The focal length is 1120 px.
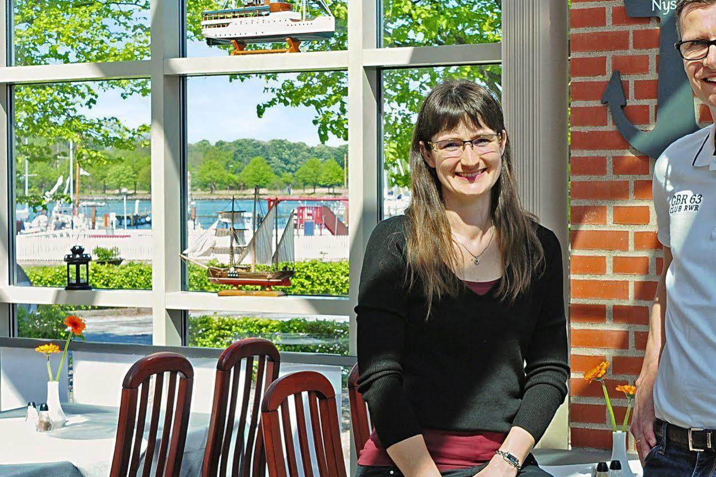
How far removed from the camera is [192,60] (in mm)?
4617

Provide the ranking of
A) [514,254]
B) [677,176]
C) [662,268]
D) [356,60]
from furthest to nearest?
1. [356,60]
2. [662,268]
3. [514,254]
4. [677,176]

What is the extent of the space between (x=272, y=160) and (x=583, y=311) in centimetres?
160

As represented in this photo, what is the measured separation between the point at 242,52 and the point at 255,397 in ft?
5.19

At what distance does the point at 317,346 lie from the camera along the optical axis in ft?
14.6

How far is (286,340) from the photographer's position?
14.8 feet

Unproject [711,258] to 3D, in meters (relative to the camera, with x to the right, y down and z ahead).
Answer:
(0.63, 0.03, 1.98)

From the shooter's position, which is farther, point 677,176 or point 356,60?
point 356,60

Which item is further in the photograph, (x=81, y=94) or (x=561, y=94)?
(x=81, y=94)

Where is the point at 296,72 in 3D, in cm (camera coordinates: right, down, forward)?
(-24, -65, 449)

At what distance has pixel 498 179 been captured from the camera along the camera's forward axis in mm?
2560

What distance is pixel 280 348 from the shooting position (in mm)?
4515

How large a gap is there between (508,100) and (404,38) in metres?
0.68

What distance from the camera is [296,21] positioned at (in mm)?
4445

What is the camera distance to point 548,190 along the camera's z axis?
369 centimetres

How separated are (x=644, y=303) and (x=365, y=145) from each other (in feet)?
4.43

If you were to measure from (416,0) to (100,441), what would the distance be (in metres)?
1.97

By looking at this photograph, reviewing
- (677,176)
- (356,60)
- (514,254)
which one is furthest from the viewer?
(356,60)

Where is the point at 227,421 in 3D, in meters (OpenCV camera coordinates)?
(-0.42, 0.59, 3.66)

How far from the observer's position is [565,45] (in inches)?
147

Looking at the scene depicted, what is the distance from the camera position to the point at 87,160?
196 inches

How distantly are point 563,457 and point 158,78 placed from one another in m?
2.40

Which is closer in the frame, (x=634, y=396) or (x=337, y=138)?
(x=634, y=396)
